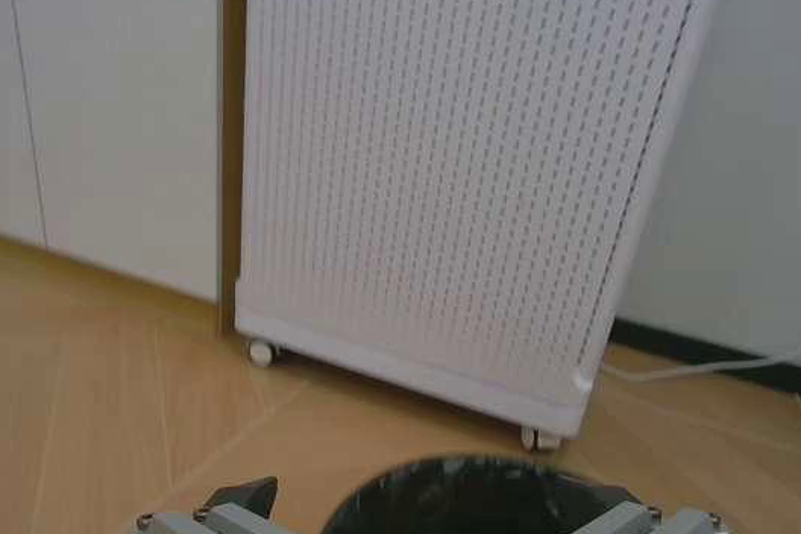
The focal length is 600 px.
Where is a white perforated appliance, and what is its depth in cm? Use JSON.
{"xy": [457, 137], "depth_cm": 72.5}
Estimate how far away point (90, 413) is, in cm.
81.6
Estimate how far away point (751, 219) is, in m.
1.092
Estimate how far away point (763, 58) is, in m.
0.995
